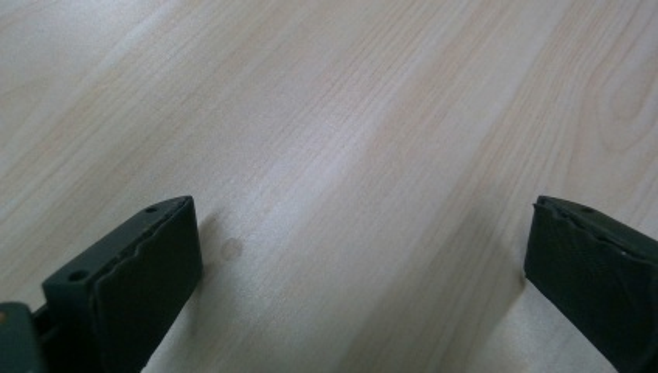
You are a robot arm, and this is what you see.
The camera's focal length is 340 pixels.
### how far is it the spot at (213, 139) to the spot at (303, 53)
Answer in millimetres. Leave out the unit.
44

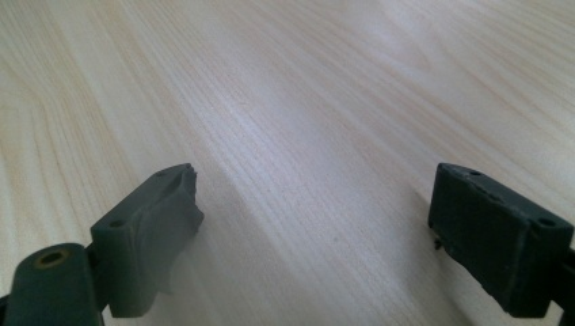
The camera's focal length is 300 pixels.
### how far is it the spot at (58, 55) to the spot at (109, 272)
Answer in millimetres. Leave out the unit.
138

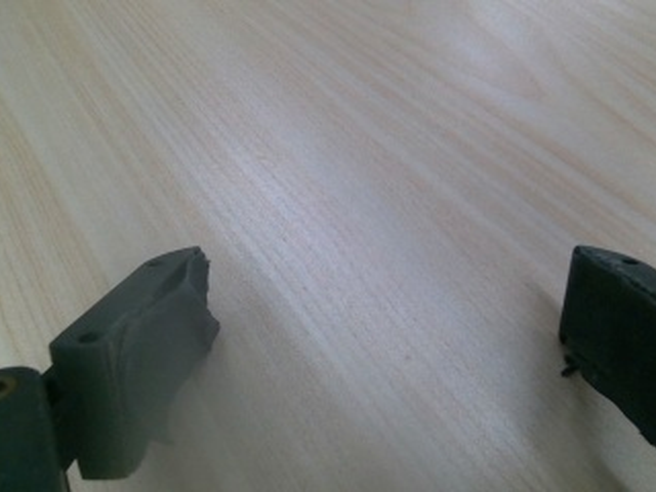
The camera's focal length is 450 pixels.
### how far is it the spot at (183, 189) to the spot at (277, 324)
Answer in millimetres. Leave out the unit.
49

